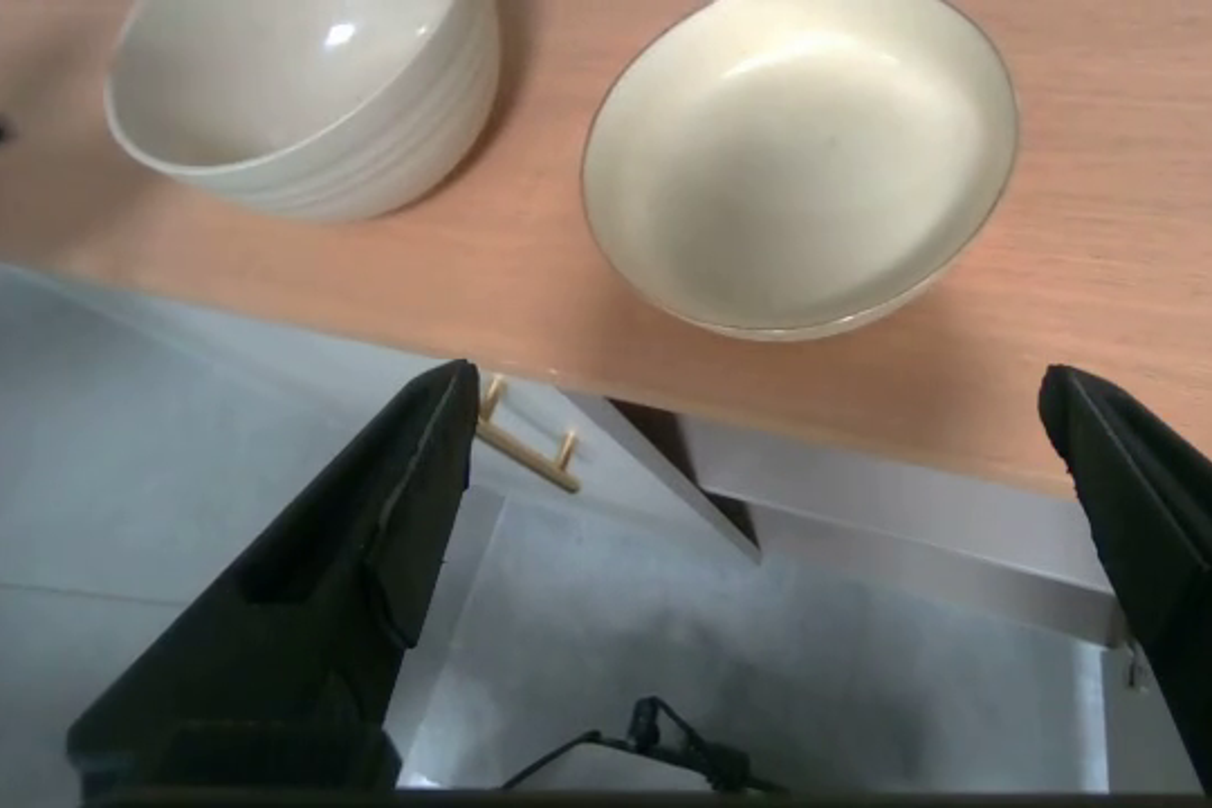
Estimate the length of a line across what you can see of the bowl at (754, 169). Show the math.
Actual size: about 15.6 cm
Opposite edges: (584, 169), (1011, 169)
Size in pixels = 1011 - 584 = 427 px
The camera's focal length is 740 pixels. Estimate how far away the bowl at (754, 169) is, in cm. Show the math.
Distance from the camera = focal length * actual size / size in pixels = 740 * 15.6 / 427 = 27.0 cm
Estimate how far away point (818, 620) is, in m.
0.937
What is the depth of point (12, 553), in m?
0.509
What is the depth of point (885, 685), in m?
0.898
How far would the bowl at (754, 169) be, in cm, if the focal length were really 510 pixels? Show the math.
Distance from the camera = focal length * actual size / size in pixels = 510 * 15.6 / 427 = 18.6 cm
